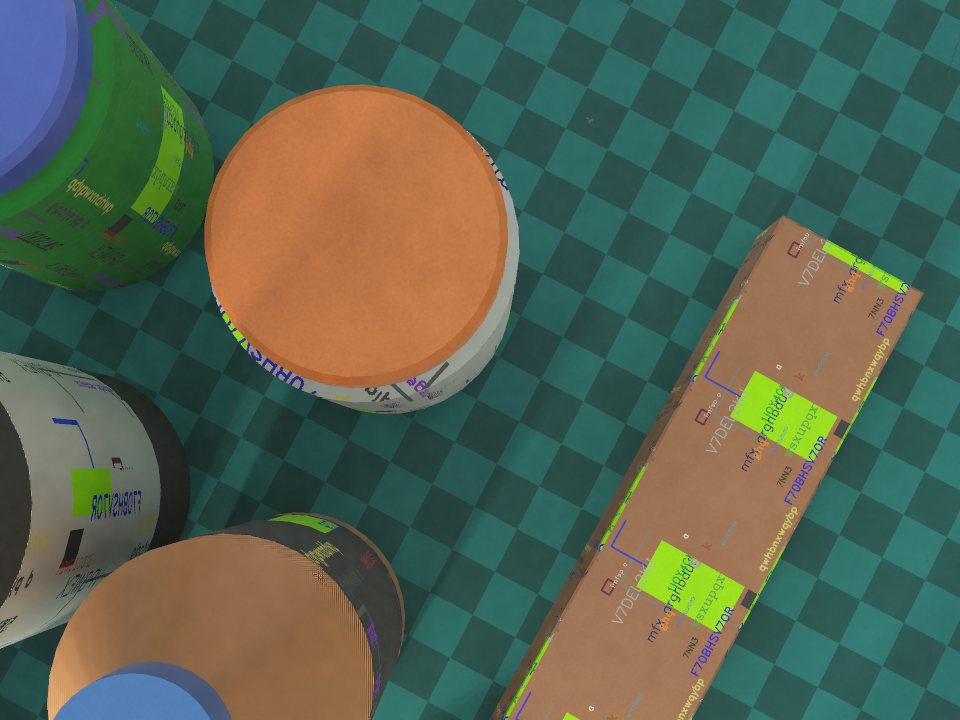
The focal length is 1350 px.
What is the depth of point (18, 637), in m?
0.317
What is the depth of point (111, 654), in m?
0.254
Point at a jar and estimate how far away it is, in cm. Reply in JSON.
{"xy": [363, 248], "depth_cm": 31.5}
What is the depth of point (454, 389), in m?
0.398
